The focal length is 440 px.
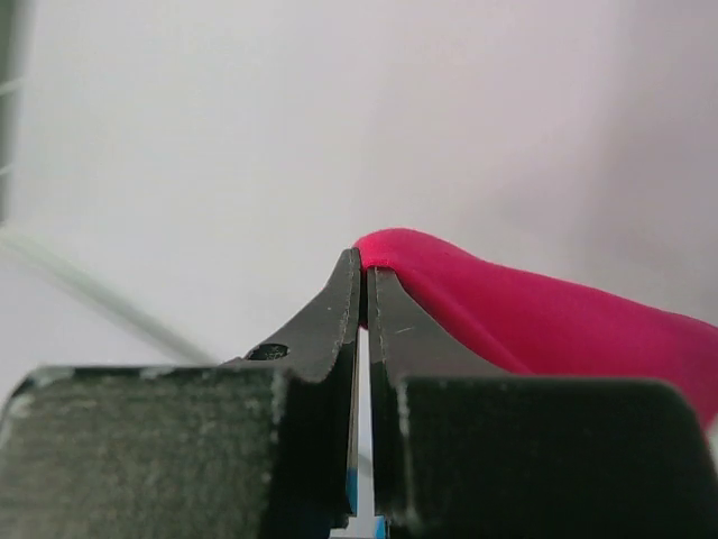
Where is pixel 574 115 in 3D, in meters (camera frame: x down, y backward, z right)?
(-0.128, -0.385, 0.187)

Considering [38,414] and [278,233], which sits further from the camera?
[278,233]

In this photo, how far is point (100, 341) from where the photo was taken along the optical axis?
776 millimetres

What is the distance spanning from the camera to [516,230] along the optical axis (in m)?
0.456

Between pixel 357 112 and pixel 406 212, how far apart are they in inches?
4.56

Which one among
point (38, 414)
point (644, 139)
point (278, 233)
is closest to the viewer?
point (38, 414)

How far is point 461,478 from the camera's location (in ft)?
0.128

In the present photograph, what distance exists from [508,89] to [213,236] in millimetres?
390

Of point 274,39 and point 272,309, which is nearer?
point 274,39

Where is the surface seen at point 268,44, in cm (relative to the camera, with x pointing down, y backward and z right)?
(-21.0, -42.6, -9.1)

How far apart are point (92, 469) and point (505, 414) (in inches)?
1.50

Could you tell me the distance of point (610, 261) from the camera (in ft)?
1.464

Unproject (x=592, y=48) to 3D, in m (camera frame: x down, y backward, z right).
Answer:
(-0.172, -0.356, 0.188)

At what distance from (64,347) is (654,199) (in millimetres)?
909

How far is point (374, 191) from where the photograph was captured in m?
0.476

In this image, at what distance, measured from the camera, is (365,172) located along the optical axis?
467 millimetres

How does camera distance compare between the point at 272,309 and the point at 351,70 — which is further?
the point at 272,309

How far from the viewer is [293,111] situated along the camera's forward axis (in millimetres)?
454

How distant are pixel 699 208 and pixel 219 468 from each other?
1.595 ft

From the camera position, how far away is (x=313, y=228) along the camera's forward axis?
52.2 centimetres

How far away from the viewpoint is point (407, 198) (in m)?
0.469

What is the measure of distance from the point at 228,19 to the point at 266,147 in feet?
0.412

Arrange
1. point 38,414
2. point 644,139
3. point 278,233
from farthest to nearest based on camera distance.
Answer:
point 278,233
point 644,139
point 38,414
